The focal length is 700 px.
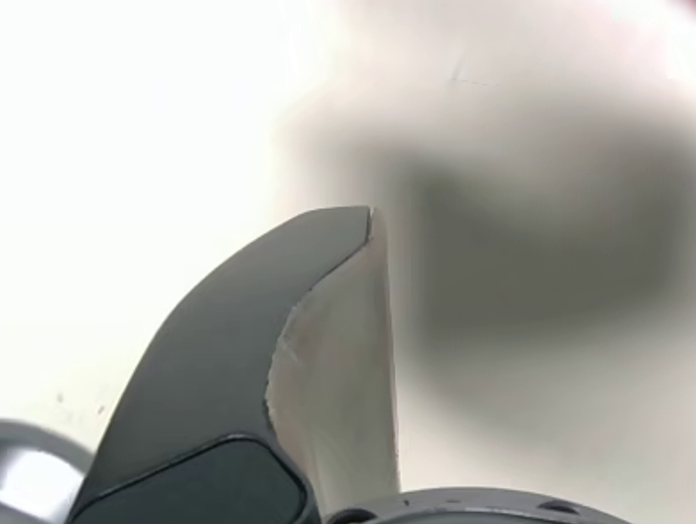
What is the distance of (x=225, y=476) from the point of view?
70mm

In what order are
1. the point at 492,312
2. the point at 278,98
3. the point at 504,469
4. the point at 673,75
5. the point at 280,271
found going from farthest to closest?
the point at 504,469
the point at 492,312
the point at 278,98
the point at 673,75
the point at 280,271

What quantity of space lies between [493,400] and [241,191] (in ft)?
0.38

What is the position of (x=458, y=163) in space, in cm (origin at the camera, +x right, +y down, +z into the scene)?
(3.3, -3.0, 20.9)

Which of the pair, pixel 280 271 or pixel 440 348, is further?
pixel 440 348

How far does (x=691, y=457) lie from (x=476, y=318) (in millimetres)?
100

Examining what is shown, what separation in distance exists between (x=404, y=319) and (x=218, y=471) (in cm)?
17.3

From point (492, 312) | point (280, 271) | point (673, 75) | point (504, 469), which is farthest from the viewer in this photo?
point (504, 469)

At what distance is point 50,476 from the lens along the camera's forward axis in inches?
11.36

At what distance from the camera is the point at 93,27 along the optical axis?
207 mm

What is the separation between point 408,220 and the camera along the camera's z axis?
22.1 centimetres

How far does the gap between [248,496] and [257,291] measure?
0.03 metres

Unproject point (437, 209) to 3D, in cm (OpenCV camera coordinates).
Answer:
(2.8, -1.6, 21.8)

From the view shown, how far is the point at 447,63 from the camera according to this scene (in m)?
0.20

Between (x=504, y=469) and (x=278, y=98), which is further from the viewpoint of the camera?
(x=504, y=469)

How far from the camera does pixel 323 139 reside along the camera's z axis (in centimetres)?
21.2

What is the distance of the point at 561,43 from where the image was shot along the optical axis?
18.8 centimetres

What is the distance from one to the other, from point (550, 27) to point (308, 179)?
0.274ft

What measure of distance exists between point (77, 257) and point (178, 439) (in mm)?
192

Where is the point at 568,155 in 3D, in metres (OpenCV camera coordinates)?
(0.065, -0.031, 0.202)

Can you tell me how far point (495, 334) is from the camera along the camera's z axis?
237 mm

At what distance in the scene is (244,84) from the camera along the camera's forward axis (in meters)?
0.21

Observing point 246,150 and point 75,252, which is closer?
point 246,150
